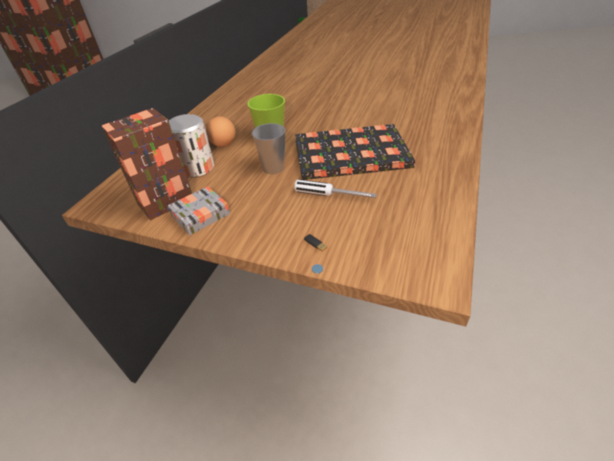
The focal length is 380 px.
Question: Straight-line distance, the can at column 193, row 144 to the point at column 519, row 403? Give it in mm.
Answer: 1252

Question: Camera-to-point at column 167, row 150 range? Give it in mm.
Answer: 658

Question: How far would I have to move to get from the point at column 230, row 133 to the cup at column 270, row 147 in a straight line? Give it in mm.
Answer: 161

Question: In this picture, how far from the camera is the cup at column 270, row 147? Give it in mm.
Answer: 743

